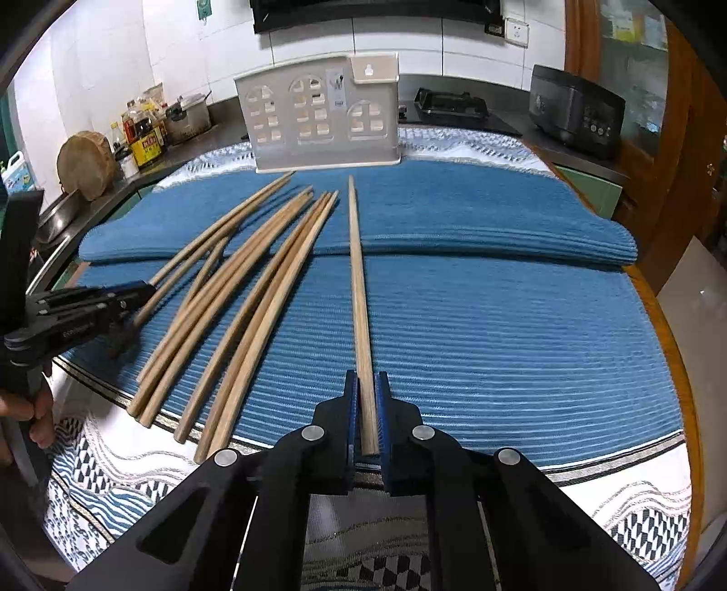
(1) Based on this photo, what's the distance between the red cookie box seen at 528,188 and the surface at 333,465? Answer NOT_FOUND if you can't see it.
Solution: NOT_FOUND
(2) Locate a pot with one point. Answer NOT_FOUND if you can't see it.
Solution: 191,120
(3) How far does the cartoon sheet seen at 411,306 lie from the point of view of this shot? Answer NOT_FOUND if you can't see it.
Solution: NOT_FOUND
